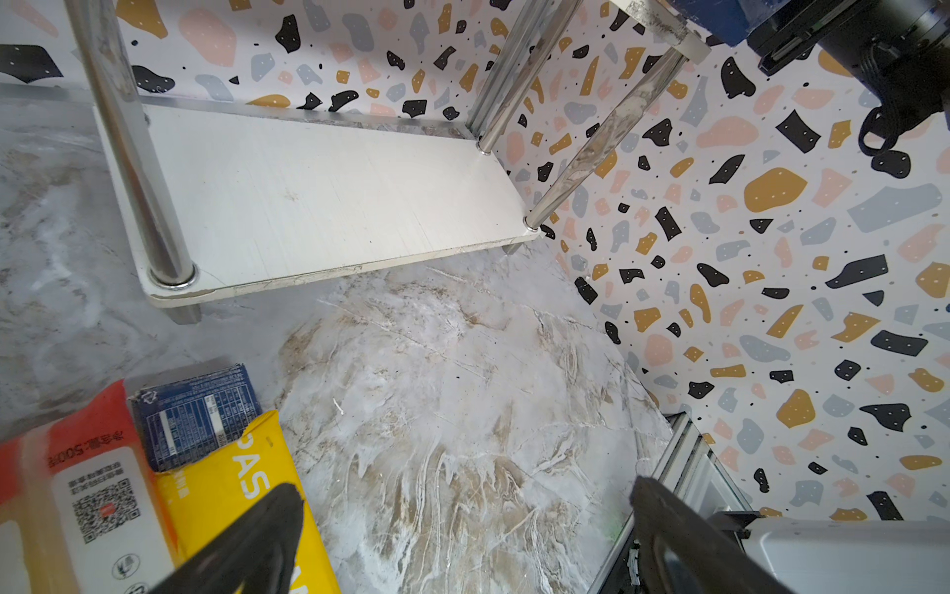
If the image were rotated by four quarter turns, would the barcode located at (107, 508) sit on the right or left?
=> left
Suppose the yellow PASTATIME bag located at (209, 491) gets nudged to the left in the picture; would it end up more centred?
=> no
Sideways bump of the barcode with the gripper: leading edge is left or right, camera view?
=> left
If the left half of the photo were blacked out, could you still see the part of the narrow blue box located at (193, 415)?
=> no
